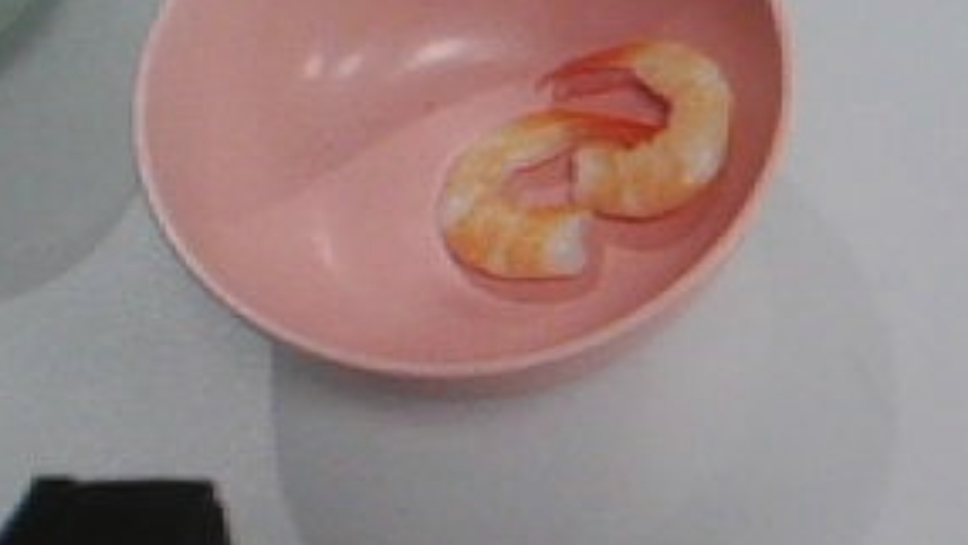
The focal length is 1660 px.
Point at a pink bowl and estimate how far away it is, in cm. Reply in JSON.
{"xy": [380, 11], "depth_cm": 38.5}
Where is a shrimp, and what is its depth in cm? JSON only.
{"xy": [621, 181], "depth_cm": 36.6}
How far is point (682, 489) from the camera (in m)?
0.352
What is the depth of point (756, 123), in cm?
34.8
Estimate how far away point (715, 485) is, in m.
0.352
